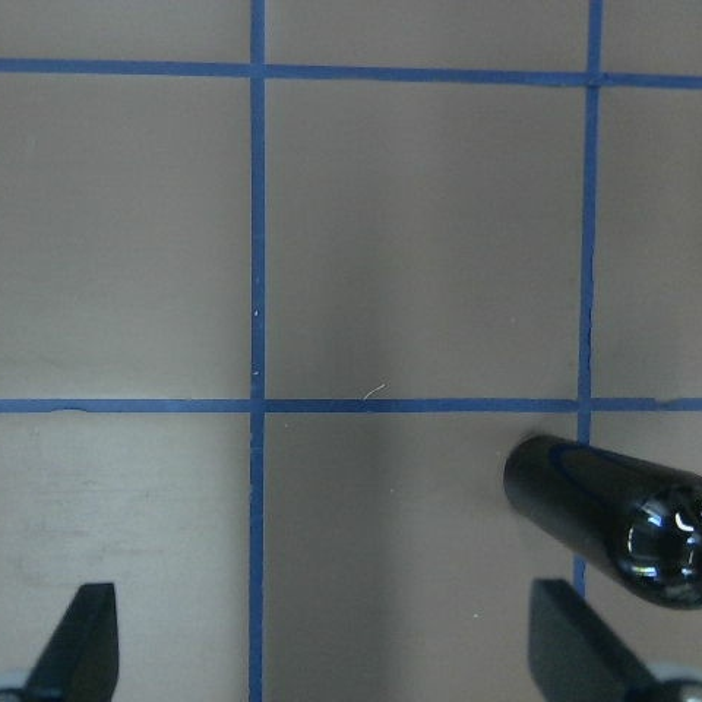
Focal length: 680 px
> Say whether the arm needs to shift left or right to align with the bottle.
right
